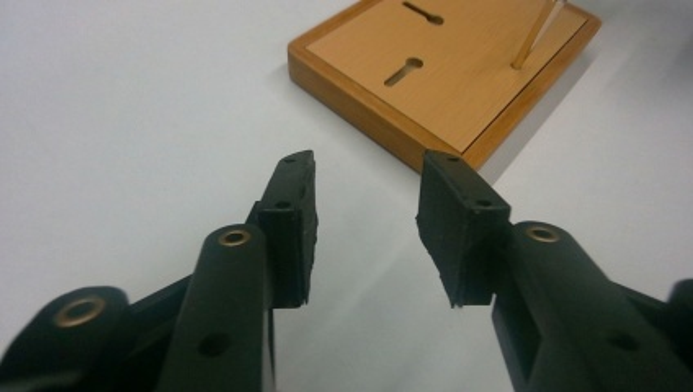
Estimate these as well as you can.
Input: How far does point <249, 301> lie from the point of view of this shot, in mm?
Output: 62
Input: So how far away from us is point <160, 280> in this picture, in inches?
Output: 5.7
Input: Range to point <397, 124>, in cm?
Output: 17.6
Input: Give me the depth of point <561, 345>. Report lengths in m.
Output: 0.053
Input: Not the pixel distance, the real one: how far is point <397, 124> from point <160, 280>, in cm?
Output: 12.7
